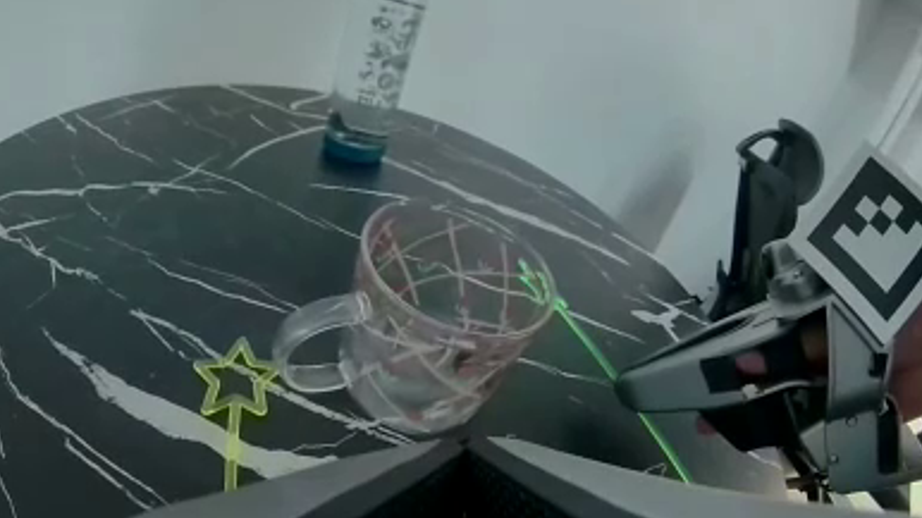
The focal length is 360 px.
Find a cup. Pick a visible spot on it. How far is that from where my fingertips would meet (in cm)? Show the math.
Where the fingertips would meet: at (488, 422), depth ≈ 11.0 cm
Cup: at (450, 297), depth ≈ 22.7 cm
Ahead = object depth - fingertip depth = 22.7 - 11.0 = 11.7 cm
Right of the fingertips ≈ -1.7 cm
Down from the fingertips ≈ -2.8 cm
Distance = √(ahead² + right² + down²) = √(11.7² + (-1.7)² + (-2.8)²) = 12.1 cm
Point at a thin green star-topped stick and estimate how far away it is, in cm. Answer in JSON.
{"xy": [533, 280], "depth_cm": 18.2}
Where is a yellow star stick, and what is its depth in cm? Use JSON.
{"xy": [242, 361], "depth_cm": 16.7}
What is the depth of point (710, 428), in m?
0.190
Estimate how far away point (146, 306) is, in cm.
16.5
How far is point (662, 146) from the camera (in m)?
1.027
